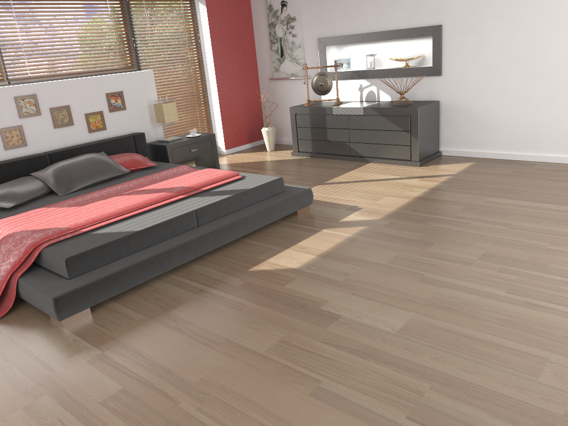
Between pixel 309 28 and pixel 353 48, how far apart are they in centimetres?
60

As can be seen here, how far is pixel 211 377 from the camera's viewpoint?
82.4 inches

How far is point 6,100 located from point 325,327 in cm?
377

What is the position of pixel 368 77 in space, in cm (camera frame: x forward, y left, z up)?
(581, -99, 159)

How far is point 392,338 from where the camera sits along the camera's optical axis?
224 centimetres

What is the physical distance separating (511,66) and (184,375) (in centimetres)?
429

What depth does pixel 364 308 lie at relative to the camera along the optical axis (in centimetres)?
251

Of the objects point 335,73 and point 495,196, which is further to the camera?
point 335,73

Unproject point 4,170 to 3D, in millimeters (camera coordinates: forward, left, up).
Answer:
(4359, 2475, 376)

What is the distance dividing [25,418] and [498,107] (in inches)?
188

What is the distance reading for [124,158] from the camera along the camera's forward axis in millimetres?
4734

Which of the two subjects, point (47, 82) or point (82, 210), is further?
point (47, 82)

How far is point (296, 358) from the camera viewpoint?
2.17 meters

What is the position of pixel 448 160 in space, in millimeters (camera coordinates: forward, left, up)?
(5238, -1751, 558)

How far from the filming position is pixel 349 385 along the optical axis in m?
1.96

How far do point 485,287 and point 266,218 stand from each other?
1640mm

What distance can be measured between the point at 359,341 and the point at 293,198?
181cm

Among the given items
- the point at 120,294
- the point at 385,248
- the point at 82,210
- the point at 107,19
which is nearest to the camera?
the point at 120,294

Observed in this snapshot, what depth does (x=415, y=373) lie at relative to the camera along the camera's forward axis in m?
1.99

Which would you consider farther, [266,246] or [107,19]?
[107,19]

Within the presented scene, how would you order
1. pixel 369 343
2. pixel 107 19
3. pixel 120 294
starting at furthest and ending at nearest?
pixel 107 19, pixel 120 294, pixel 369 343

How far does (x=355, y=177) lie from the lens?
4.93 meters

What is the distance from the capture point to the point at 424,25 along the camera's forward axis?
5.21 meters
